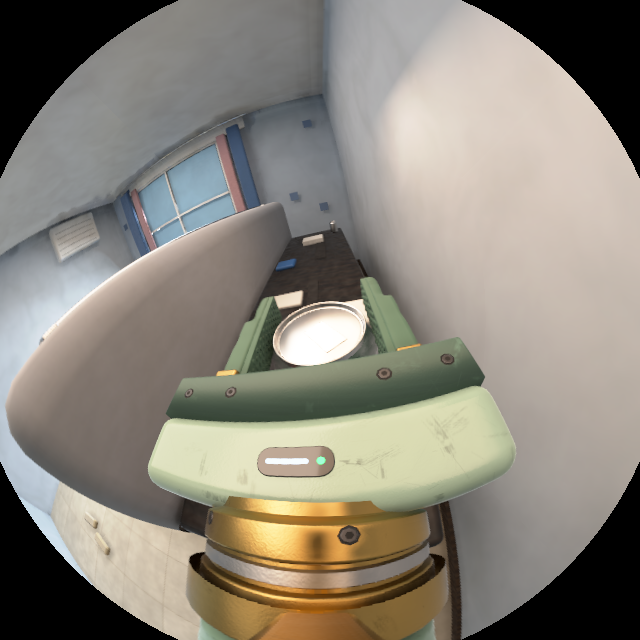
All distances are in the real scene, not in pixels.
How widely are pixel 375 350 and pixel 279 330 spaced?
61 millimetres

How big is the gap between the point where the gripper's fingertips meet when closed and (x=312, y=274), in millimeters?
1022

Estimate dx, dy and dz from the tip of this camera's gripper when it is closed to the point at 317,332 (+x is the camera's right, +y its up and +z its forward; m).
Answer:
(-0.001, -0.023, -0.029)

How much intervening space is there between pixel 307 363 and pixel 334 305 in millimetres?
50

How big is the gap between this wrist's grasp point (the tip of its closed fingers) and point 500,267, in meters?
0.417

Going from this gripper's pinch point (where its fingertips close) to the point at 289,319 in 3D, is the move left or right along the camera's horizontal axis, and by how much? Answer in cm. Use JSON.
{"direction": "left", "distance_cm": 2.0}

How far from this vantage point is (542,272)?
0.652ft

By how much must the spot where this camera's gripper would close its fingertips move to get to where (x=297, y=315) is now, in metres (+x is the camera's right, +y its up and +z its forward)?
(-0.015, -0.012, -0.008)

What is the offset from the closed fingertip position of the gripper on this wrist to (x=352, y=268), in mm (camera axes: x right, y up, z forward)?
(174, 260, 944)

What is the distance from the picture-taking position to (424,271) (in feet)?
2.471

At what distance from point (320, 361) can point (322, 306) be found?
50 mm

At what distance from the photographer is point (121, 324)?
0.974ft

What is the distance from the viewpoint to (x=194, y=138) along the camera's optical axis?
1.662 meters

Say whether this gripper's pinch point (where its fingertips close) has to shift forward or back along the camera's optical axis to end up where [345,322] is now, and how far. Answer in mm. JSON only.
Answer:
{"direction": "back", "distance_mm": 26}

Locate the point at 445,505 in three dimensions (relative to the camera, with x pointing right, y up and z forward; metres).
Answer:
(0.553, -0.818, 0.550)

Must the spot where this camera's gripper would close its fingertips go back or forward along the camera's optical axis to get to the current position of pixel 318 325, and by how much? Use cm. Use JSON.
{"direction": "back", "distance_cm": 2.4}

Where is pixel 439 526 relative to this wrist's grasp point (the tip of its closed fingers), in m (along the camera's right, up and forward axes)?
(0.206, -0.370, 0.040)

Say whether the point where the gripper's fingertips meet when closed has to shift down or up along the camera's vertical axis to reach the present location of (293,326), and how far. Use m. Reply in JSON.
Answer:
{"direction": "down", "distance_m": 0.019}

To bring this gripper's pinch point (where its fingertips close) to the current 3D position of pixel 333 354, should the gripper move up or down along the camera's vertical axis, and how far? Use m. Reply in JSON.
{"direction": "down", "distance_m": 0.033}

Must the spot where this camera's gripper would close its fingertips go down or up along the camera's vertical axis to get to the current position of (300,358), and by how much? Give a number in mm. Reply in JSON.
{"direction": "down", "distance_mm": 36}
